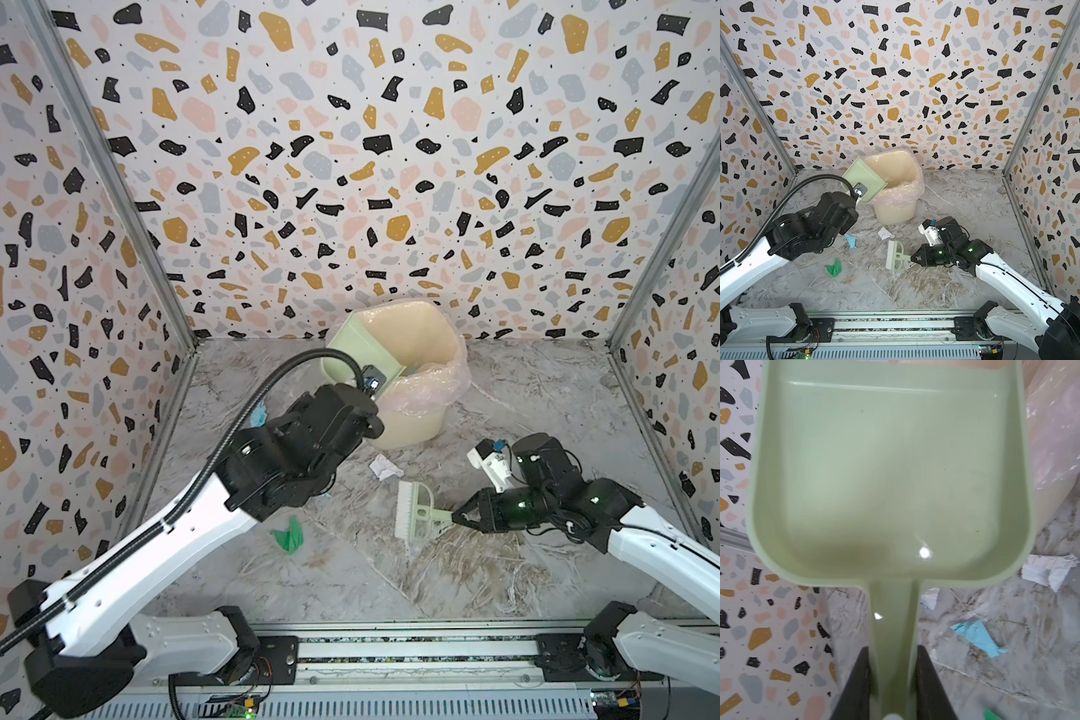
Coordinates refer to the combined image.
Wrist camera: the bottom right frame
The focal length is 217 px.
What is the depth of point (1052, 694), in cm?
29.4
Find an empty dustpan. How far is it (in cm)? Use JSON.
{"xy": [887, 468], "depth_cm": 11.2}
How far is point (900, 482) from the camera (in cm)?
11.1
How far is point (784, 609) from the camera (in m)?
0.614
